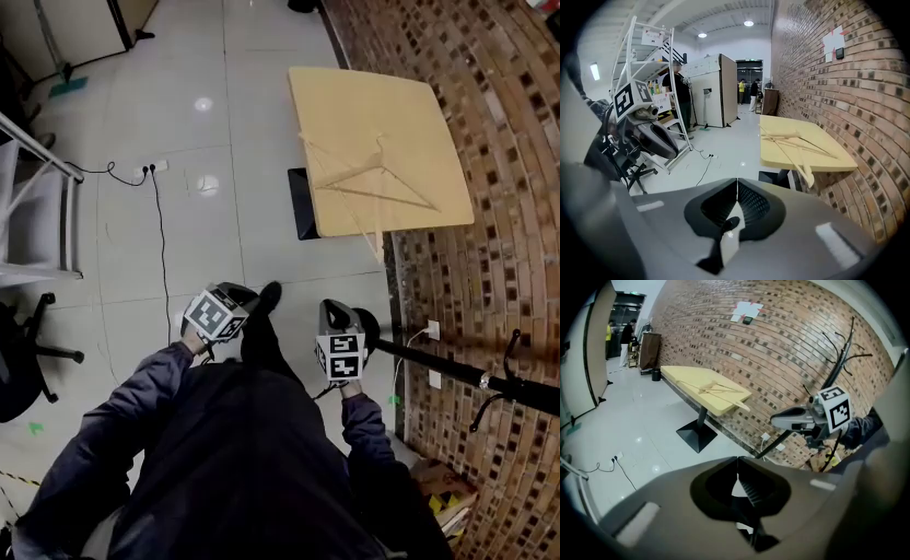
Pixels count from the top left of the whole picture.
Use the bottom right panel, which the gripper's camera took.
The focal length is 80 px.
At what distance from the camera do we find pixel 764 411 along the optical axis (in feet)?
2.67

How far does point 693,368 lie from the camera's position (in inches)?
24.47

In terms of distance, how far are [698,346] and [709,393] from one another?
38.52 inches

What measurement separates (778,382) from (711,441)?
976mm

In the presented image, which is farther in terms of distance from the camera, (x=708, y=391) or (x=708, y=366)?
(x=708, y=366)

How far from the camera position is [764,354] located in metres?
0.61

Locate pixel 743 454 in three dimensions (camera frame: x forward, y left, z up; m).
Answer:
(1.052, -0.100, -0.479)

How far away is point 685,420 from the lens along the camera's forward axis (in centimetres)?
103.4

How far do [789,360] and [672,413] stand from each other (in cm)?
149.5

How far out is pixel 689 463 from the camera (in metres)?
0.71

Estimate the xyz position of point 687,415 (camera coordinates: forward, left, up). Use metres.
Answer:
(1.116, 0.702, 0.055)

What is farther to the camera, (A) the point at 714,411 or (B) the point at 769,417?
(B) the point at 769,417

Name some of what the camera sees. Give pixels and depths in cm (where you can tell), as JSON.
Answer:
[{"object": "table", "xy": [691, 378], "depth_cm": 44.9}, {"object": "hanger", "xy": [716, 389]}]

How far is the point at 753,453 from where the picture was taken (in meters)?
1.10

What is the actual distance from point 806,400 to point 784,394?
0.706 ft

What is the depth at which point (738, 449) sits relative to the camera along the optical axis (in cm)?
107.7

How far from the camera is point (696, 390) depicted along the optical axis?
0.38m

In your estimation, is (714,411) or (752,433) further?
(752,433)
